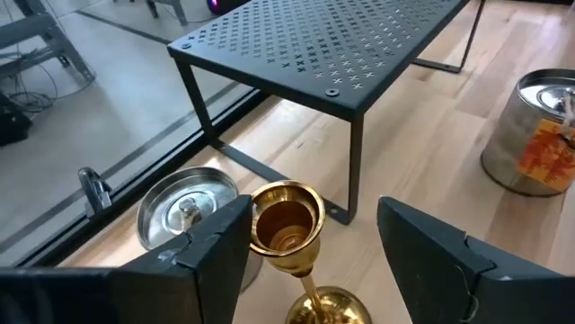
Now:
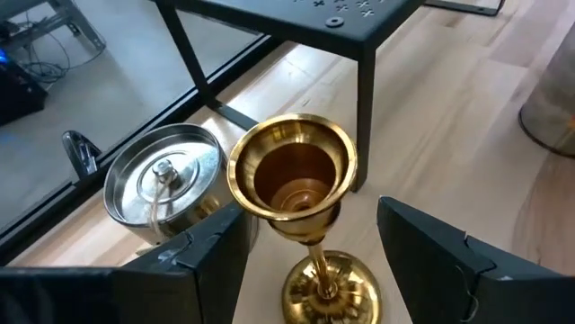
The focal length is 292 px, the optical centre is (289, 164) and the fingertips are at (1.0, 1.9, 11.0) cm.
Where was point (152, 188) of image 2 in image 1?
[177, 222]
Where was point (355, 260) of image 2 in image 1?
[350, 296]
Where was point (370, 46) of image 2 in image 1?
[360, 112]
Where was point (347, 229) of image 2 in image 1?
[337, 265]
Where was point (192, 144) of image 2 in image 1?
[210, 184]
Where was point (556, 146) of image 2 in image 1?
[510, 185]
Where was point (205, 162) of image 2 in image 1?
[222, 200]
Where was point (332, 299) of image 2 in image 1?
out of view
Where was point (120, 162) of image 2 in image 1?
[148, 198]
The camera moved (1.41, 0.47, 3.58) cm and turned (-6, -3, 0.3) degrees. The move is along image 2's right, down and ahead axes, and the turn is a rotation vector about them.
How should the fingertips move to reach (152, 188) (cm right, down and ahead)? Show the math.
Match in image 1: (177, 222)
Lens distortion: small
Without the rotation = (177, 222) rotated by (6, 3, -0.3) degrees = (196, 191)
Disparity in x = 196 − 152 = 44 px
Pixels from centre = 196 − 289 = -93 px
Depth = (focal length × move right − pixels from centre × move ahead) ÷ disparity = (292 × 1.41 − (-93) × 3.58) ÷ 44 = (411.72 − (-332.94)) ÷ 44 = 744.66 ÷ 44 = 16.9 cm
Right of the camera = (x − centre x) × depth ÷ focal length = (152 − 289) × 16.9 ÷ 292 = -7.9 cm
Down from the camera = (y − centre y) × depth ÷ focal length = (188 − 164) × 16.9 ÷ 292 = 1.4 cm
From the fingertips = (right, down, depth) − fingertips = (-7.9, 1.4, 16.9) − (1.0, 1.9, 11.0) = (-8.9, -0.5, 5.9) cm
Would the fingertips close on that exact spot? no
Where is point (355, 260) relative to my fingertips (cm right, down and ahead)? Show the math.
Match in image 1: (350, 296)
Lens distortion: too large to triangulate
Depth by eye ≈ 19.3 cm
Right of the camera = (x − centre x) × depth ÷ focal length = (355 − 289) × 19.3 ÷ 292 = 4.4 cm
Down from the camera = (y − centre y) × depth ÷ focal length = (260 − 164) × 19.3 ÷ 292 = 6.3 cm
From the fingertips = (right, down, depth) − fingertips = (4.4, 6.3, 19.3) − (1.0, 1.9, 11.0) = (3.4, 4.4, 8.3) cm
Would the fingertips close on that exact spot? no
